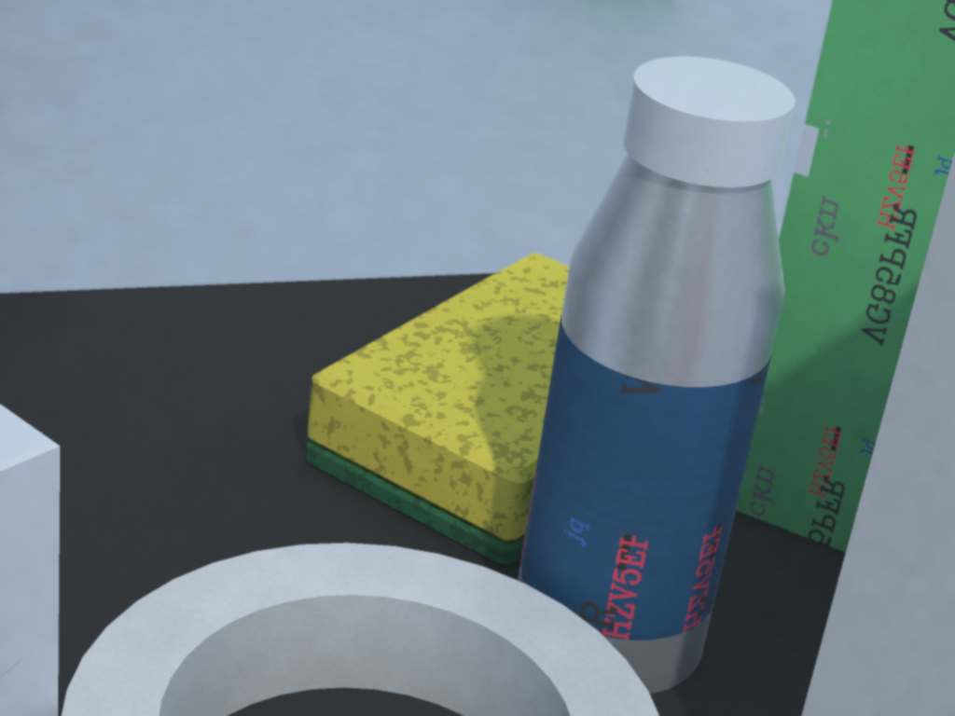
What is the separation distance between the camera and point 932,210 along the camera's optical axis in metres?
0.401

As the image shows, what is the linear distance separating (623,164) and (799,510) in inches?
5.05

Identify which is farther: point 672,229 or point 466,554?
point 466,554

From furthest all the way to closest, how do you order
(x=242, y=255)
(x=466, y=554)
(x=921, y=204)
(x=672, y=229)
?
(x=242, y=255), (x=466, y=554), (x=921, y=204), (x=672, y=229)

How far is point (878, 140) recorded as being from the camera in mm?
401

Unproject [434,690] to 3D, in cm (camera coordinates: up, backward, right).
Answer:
(-6.8, -38.2, -0.9)

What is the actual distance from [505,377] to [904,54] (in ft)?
0.398

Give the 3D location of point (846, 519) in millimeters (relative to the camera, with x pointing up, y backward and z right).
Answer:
(-38, -443, 87)

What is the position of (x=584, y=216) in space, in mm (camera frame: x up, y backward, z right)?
(161, -2139, 122)

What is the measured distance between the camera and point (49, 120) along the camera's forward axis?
2189mm

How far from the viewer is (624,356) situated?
35.4 centimetres

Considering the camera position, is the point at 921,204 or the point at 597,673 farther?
the point at 921,204

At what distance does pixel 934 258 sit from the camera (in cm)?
28.6

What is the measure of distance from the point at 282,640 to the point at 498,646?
43 millimetres

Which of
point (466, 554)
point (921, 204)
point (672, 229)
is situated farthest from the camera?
point (466, 554)

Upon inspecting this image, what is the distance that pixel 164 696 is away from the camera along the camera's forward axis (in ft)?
1.123

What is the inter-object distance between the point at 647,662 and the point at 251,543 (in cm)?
9.5

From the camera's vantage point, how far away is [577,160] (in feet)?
7.449

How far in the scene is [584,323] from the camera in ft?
1.177

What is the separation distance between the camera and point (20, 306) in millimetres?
501

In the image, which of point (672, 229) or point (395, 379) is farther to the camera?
point (395, 379)

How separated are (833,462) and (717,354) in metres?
0.097

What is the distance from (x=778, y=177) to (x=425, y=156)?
1.430 feet
